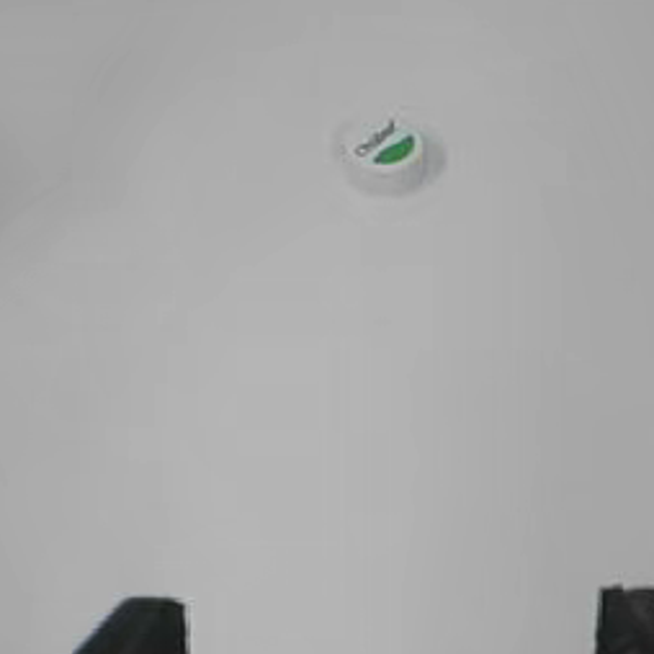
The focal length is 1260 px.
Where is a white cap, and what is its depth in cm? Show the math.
Position in the image: (382, 148)
Endpoints: (343, 154), (426, 154)
Apparent size = 426 - 343 = 83 px
Actual size ~ 3.1 cm
Depth = focal length * actual size / apparent size = 1260 * 3.1 / 83 = 47.1 cm
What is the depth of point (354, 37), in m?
0.525
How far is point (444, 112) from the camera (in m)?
0.500
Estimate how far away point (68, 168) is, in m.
0.476
